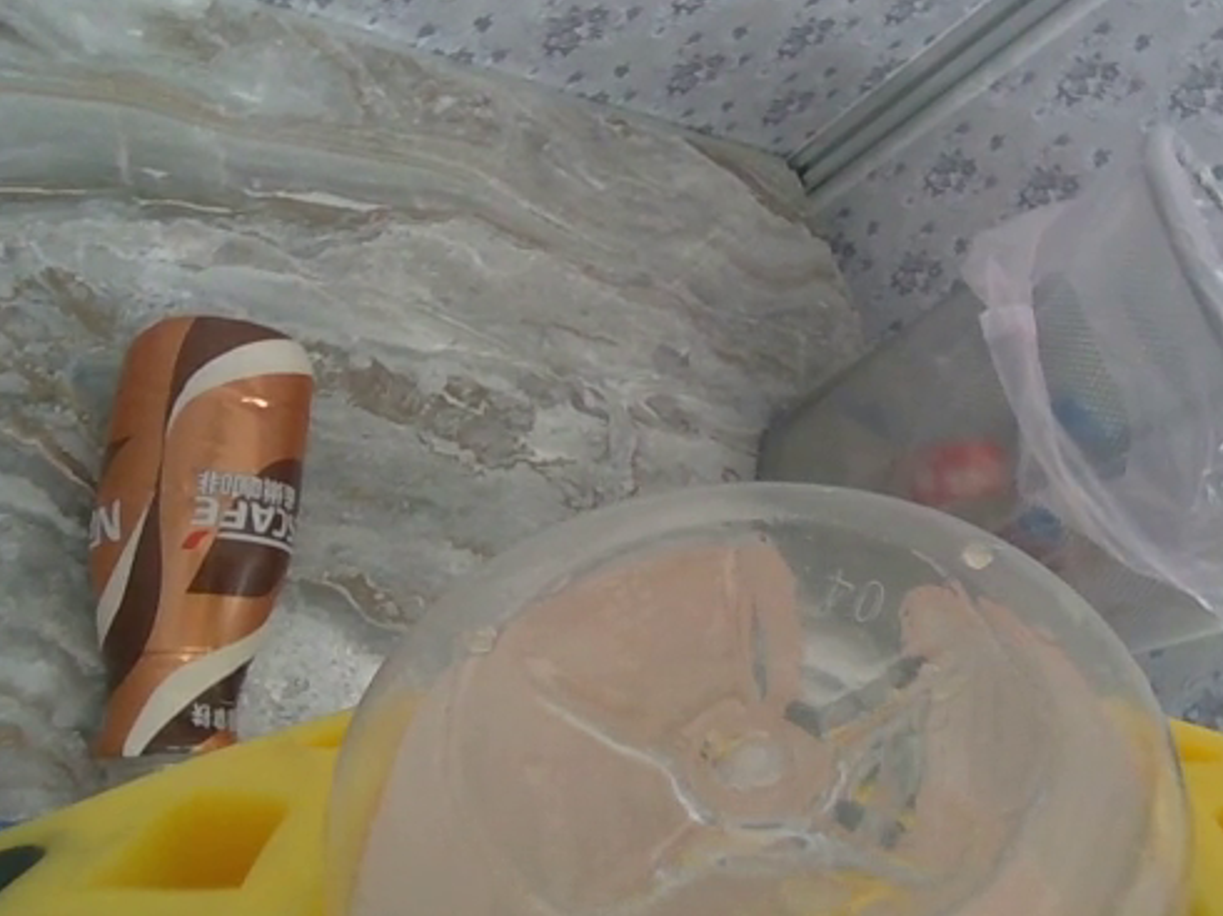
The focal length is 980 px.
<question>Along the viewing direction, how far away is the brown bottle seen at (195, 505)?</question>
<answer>11.5 in</answer>
